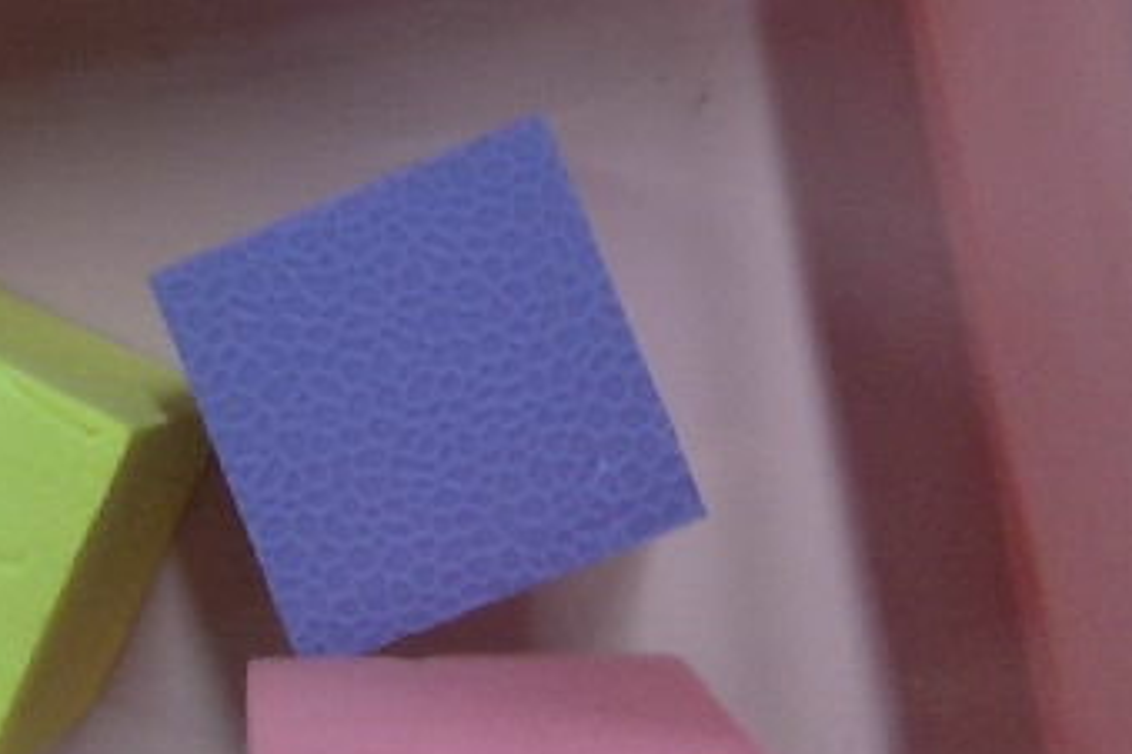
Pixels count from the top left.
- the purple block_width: 5.9 cm
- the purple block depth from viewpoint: 21.4 cm
